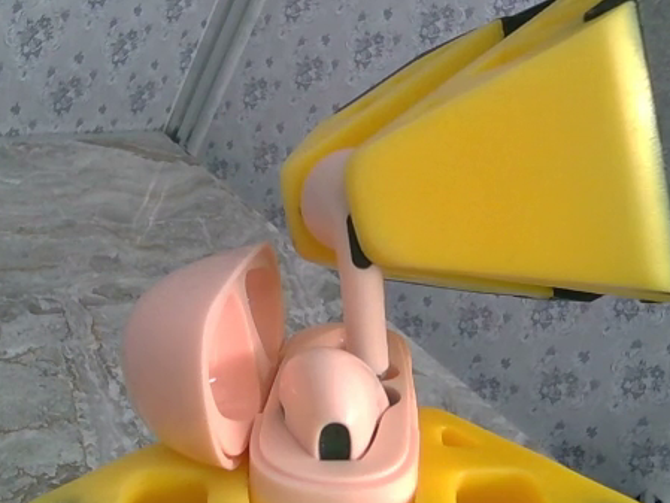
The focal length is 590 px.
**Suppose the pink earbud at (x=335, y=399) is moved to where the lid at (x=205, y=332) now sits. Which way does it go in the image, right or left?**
Left

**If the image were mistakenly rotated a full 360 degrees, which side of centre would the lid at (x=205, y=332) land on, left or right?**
Left

